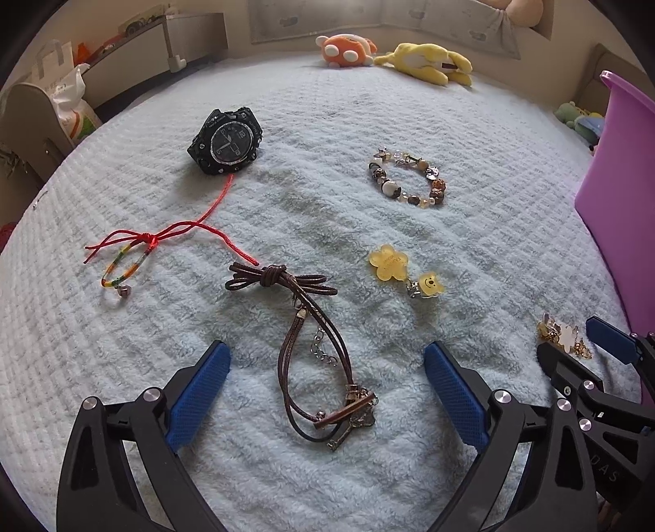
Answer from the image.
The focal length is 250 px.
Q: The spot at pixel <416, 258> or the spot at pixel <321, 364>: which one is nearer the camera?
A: The spot at pixel <321, 364>
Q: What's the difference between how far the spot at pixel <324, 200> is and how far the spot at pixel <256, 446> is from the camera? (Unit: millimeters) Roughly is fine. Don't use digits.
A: Seventy-six millimetres
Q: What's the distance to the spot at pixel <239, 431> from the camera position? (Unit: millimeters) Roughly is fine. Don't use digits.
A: Eighty-two millimetres
